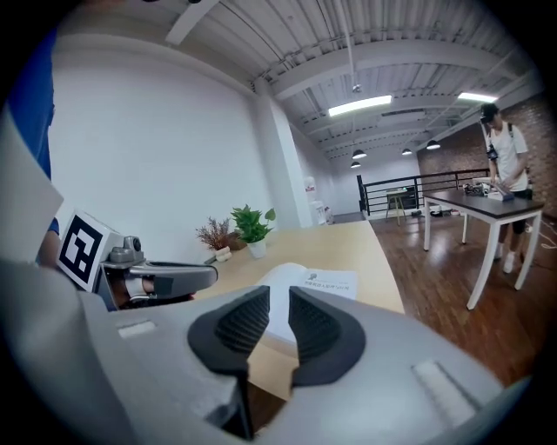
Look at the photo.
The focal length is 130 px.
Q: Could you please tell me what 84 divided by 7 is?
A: 84 divided by 7 is 12.
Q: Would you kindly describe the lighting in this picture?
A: Bright, with overhead ceiling lights.
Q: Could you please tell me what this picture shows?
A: It shows a wide-angle view past a gripper's dark fingers to a light wooden table with an open book and plants, with a person standing at another table in the background.
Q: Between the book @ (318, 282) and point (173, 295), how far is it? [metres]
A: 0.36 metres
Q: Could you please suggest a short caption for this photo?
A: A gripper reaches towards an open book on a wooden table in a bright, open room.
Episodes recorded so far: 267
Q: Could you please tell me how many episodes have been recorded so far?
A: 267 episodes.
